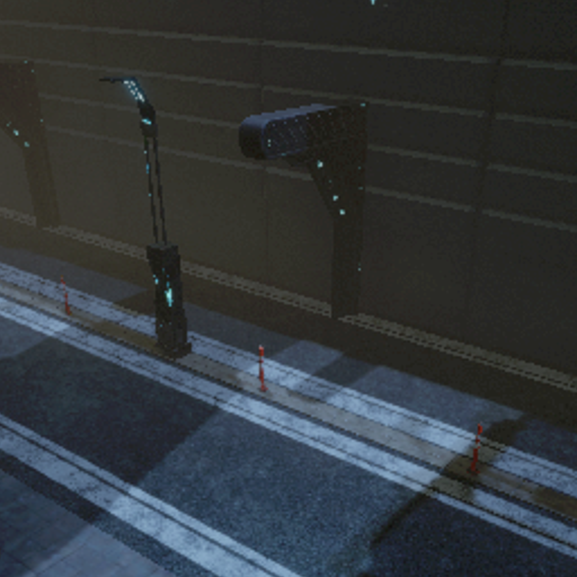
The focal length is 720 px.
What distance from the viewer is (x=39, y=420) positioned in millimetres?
13778

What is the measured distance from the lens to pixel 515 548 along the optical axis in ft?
33.4

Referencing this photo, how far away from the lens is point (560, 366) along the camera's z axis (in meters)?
15.8

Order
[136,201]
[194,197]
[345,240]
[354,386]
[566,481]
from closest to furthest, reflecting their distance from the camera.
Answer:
[566,481]
[354,386]
[345,240]
[194,197]
[136,201]

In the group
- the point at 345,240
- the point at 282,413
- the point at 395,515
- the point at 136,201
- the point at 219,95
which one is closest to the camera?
the point at 395,515

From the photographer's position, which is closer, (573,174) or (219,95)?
(573,174)

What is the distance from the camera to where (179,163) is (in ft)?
69.8

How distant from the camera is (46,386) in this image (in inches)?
592

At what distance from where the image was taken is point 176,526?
10.8 metres

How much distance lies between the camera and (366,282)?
18.5 metres

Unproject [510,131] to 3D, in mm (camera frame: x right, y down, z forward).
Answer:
(4405, -2930, 15061)

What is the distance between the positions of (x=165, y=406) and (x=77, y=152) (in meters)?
12.3

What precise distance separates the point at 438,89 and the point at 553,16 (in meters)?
2.48

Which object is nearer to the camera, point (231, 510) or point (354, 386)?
point (231, 510)

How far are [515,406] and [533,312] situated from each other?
2593mm

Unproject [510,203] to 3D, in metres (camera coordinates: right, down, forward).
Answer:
(4.59, -1.61, 15.40)

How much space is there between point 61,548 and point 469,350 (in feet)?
33.3

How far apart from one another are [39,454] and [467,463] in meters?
7.62

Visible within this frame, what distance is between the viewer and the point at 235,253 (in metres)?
21.2

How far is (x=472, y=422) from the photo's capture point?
13.6m

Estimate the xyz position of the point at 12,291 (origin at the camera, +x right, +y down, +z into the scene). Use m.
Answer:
(-7.34, 0.26, 19.96)

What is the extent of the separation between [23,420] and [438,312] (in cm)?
957

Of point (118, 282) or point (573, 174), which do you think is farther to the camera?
point (118, 282)
